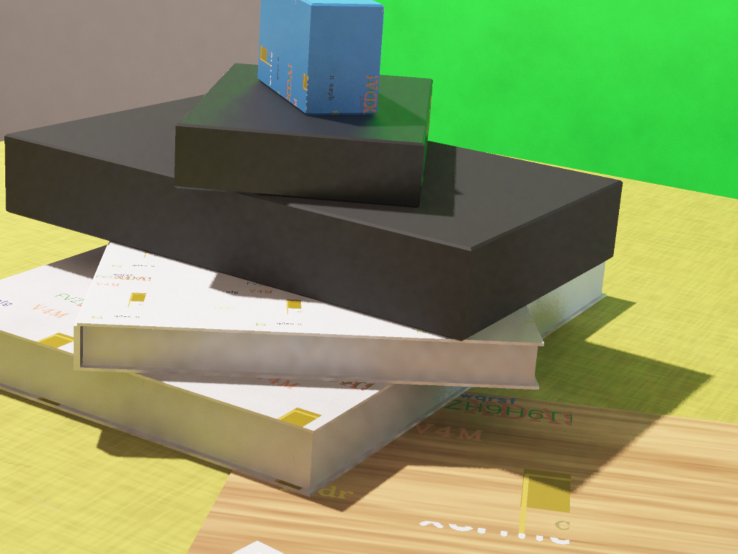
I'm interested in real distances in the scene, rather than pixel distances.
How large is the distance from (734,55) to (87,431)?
613 millimetres

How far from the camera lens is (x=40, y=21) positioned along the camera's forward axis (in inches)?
147.03

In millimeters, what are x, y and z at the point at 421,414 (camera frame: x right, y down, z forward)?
(18, 46, 466)

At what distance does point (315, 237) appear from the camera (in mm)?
453

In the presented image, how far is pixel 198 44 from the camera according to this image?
3.667 m

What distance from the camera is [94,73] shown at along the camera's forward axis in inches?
147.58

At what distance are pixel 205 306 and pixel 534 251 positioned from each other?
0.361 feet

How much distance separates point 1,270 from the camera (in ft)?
1.908

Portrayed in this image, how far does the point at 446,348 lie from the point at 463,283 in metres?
0.024

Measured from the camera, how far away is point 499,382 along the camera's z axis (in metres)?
0.441

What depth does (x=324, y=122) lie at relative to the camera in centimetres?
47.4

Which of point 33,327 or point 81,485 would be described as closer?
point 81,485

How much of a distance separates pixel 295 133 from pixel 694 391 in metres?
0.175

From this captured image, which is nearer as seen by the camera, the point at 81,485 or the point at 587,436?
the point at 81,485

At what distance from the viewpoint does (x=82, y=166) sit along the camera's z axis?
502 mm

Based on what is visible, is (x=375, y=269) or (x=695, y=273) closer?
(x=375, y=269)

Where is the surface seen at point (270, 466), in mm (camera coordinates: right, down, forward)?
(-29, 56, 415)
